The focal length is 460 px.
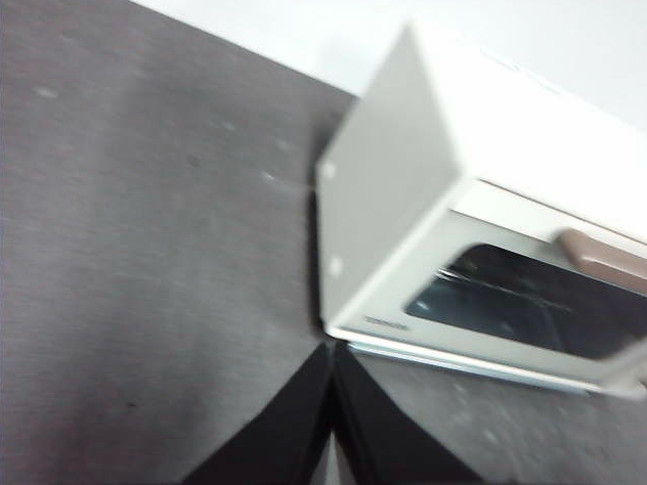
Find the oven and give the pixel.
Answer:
[458, 232]

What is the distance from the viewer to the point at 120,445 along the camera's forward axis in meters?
0.28

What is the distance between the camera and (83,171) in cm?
40.2

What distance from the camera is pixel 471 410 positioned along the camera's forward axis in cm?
41.1

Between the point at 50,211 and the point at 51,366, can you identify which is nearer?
the point at 51,366

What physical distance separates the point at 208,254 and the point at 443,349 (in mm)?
216

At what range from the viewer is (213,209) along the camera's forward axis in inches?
17.30

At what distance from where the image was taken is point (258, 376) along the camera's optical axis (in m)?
0.34

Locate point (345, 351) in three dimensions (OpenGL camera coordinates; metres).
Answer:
(0.005, -0.026, -0.111)

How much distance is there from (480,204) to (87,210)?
30.0 cm

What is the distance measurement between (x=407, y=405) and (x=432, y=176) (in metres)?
0.20

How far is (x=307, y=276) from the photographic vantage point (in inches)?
17.08

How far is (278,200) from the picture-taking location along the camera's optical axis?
491 millimetres

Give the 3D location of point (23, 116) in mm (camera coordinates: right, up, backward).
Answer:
(-263, 111, -414)

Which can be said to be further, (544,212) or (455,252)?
(455,252)

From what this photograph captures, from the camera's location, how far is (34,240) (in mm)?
339

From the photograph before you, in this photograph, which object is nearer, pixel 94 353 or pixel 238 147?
pixel 94 353

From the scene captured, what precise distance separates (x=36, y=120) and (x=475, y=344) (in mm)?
427
